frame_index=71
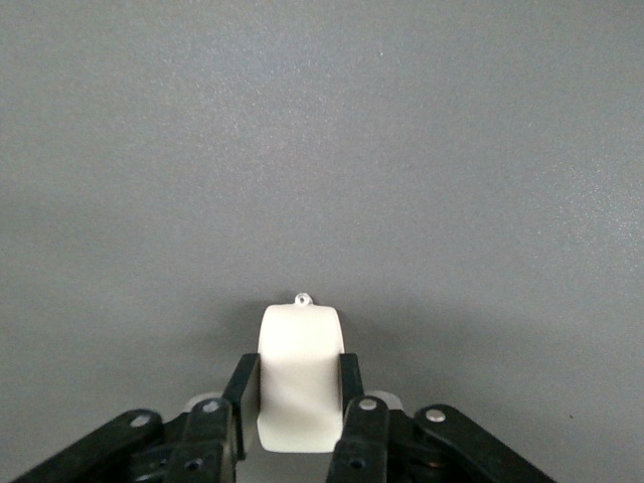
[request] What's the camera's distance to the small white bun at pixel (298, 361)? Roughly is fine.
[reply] ~15 centimeters
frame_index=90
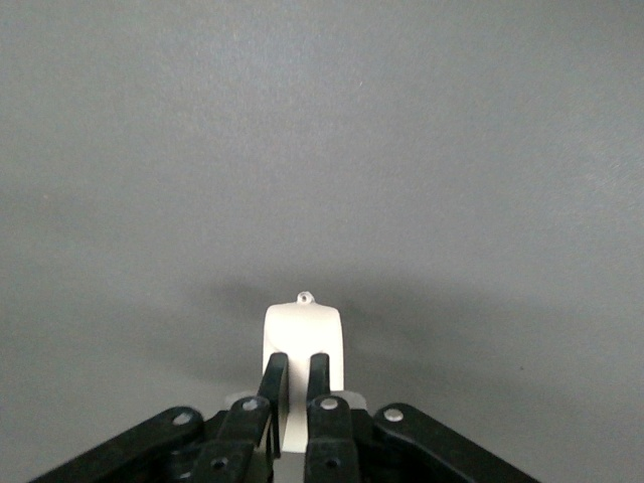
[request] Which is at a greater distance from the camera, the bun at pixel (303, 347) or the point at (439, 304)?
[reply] the point at (439, 304)
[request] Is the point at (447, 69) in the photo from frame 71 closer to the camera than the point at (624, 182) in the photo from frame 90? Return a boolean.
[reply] true
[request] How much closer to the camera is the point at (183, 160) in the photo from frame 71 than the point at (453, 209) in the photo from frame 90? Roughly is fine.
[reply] 5 centimeters
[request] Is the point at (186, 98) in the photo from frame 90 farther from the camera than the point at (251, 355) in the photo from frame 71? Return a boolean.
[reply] true
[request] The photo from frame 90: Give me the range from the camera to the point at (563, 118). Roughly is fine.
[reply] ~22 centimeters
